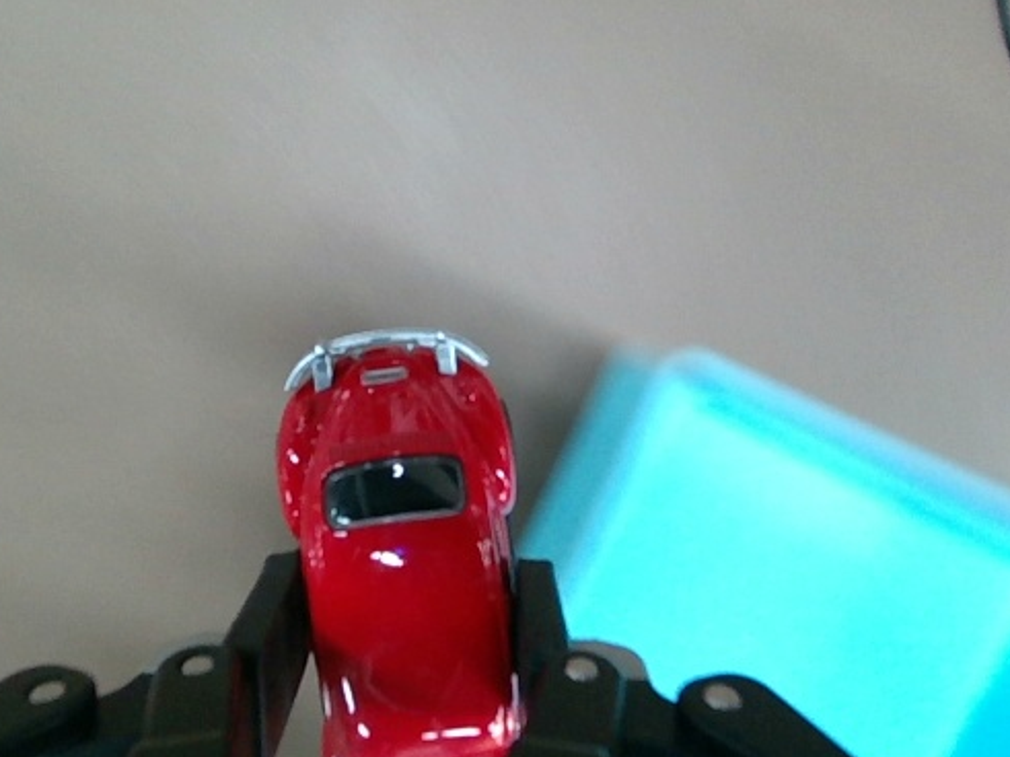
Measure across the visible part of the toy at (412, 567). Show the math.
Physical span ≈ 3.7 cm
Endpoints: (302, 571), (510, 564)
Span in the image = √((510 - 302)² + (571 - 564)²) = 208 px
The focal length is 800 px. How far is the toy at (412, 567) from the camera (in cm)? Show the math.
Depth = focal length × physical span / span in the image = 800 × 3.7 / 208 = 14.2 cm
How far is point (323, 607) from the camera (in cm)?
13.8
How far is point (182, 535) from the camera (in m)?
0.34
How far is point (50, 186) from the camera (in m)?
0.33
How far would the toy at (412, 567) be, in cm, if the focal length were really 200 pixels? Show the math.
Depth = focal length × physical span / span in the image = 200 × 3.7 / 208 = 3.6 cm
